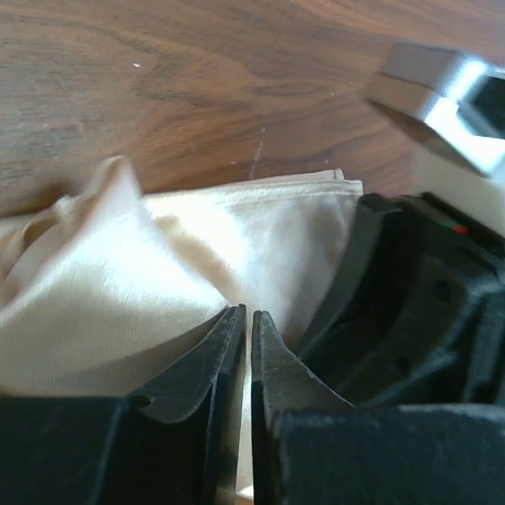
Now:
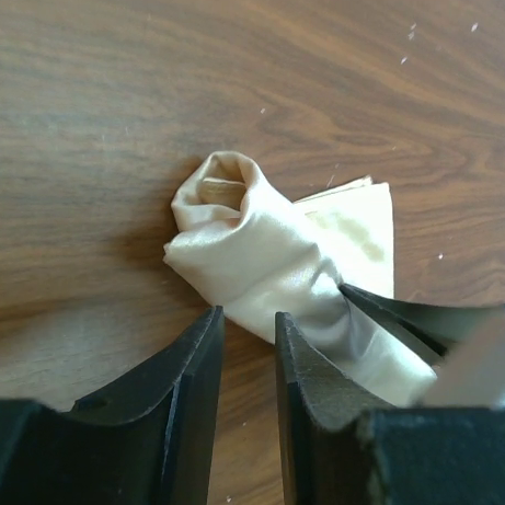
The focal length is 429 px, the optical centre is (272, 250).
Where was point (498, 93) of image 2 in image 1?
[438, 11]
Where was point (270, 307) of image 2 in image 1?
hidden
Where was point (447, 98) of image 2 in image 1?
[384, 21]
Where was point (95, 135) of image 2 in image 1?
out of view
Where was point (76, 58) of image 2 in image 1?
out of view
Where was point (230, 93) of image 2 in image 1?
[74, 43]
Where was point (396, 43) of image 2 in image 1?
out of view
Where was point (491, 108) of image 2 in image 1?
[432, 30]
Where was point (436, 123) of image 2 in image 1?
[376, 55]
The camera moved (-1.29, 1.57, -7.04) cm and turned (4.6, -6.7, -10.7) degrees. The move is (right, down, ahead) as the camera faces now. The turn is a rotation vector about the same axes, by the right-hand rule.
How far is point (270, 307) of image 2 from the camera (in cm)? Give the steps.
In image 1: hidden, so can't triangulate
Estimated depth ≈ 22.1 cm
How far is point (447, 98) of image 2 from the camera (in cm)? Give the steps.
In image 1: (384, 21)
Lens distortion: small
Corrected for the turn = (384, 21) rotated by (-4.6, 6.7, 10.7) degrees = (472, 84)
Disparity in x = 472 − 447 = 25 px
Pixels from centre = 472 − 272 = 200 px
Depth = (focal length × move right − pixels from centre × move ahead) ÷ disparity = (429 × (-1.29) − 200 × (-7.04)) ÷ 25 = (-553.41 − (-1408)) ÷ 25 = 854.59 ÷ 25 = 34.2 cm
